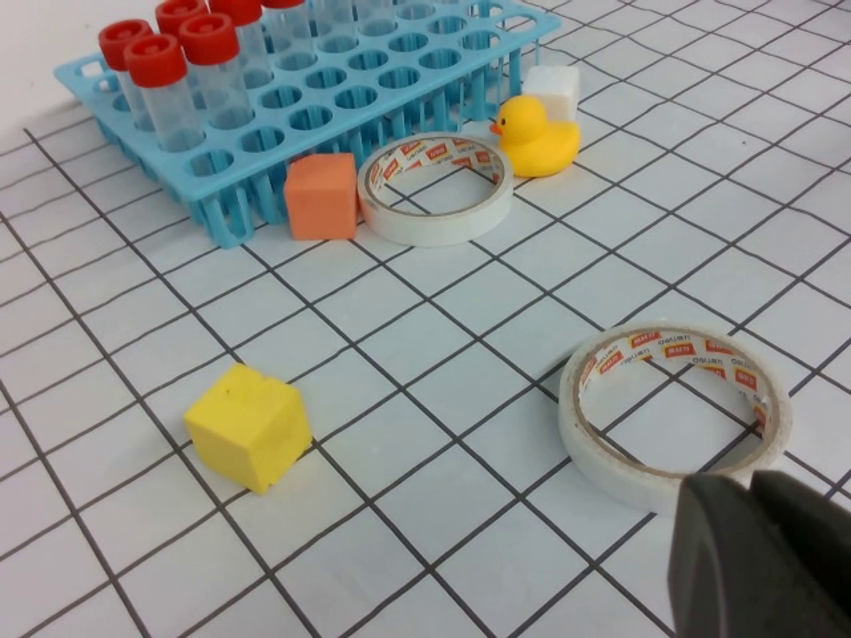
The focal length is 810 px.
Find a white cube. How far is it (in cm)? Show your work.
Position in the image: (553, 85)
Edges: (523, 93), (579, 93)
Span in pixels = 579 − 523 = 56 px
Real span ≈ 3.5 cm
Depth = focal length × real span ÷ span in pixels = 810 × 3.5 ÷ 56 = 50.6 cm
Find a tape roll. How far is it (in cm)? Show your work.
Position in the image: (442, 229)
Edges: (358, 190), (512, 190)
Span in pixels = 512 − 358 = 154 px
Real span ≈ 8.8 cm
Depth = focal length × real span ÷ span in pixels = 810 × 8.8 ÷ 154 = 46.3 cm
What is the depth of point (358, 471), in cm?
34.3
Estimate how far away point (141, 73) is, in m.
0.41
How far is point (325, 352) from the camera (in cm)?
39.6
